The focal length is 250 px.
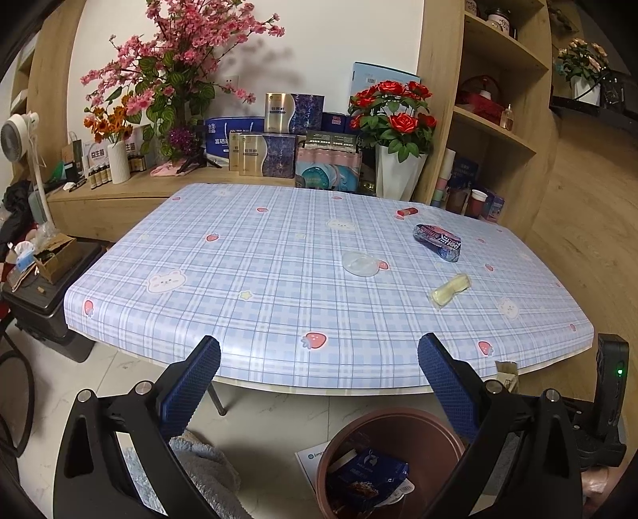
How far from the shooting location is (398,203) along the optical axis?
2.395ft

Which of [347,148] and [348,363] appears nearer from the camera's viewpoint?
[348,363]

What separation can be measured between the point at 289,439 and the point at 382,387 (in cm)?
48.7

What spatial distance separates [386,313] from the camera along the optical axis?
340mm

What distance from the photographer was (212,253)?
16.07 inches

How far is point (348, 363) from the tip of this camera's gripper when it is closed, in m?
0.166

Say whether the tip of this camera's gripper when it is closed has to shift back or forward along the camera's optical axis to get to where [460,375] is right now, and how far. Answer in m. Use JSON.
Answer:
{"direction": "back", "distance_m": 0.059}

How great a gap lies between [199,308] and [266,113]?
0.775 metres

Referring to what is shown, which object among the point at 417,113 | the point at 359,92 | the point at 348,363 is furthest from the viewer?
the point at 359,92

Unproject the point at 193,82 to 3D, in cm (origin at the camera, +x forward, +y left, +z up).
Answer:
(70.4, 50.9, 75.3)

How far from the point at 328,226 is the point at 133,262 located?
411 mm

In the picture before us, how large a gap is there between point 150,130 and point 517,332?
4.565 ft

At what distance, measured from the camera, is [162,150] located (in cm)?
84.7

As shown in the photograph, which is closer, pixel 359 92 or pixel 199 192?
pixel 199 192

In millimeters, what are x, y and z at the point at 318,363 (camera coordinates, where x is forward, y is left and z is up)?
(269, -1, -113)

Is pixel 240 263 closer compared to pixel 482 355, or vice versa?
pixel 482 355

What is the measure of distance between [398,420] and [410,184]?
0.691m

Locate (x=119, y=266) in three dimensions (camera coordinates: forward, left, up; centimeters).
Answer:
(34.4, 36.4, -0.1)

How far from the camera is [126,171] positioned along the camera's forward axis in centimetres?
83.3

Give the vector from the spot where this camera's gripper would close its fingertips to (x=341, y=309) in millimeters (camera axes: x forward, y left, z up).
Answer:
(207, -33, -27)

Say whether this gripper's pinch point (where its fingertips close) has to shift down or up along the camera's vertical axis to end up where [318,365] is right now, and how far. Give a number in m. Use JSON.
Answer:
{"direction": "down", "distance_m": 0.081}

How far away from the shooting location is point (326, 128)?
85.5 centimetres

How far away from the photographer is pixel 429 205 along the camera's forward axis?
74.8cm

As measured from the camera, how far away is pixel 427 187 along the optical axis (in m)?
0.728

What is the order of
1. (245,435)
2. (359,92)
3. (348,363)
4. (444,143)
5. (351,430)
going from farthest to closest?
(359,92) → (444,143) → (245,435) → (351,430) → (348,363)

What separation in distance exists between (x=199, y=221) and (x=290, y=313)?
32.8 cm

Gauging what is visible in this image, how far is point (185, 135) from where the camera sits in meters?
0.841
